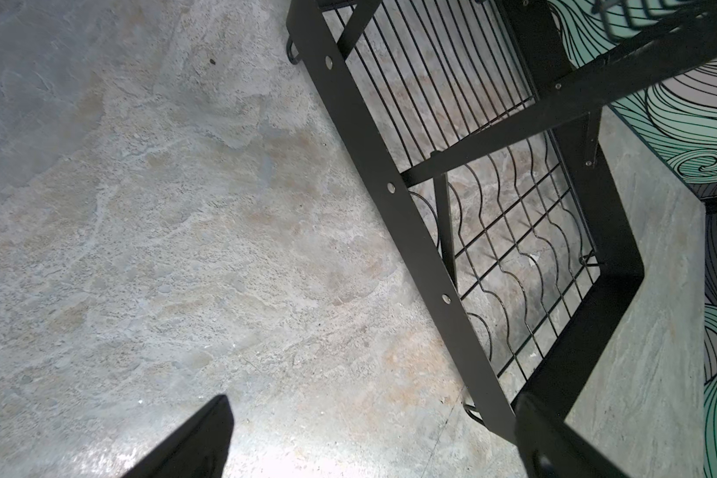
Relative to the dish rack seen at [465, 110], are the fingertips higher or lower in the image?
lower

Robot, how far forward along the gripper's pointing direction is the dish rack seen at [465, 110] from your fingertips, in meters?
0.292

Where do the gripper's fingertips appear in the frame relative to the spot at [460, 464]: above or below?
above

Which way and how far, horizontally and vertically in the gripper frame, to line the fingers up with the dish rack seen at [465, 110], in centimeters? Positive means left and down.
-10.3, -5.7

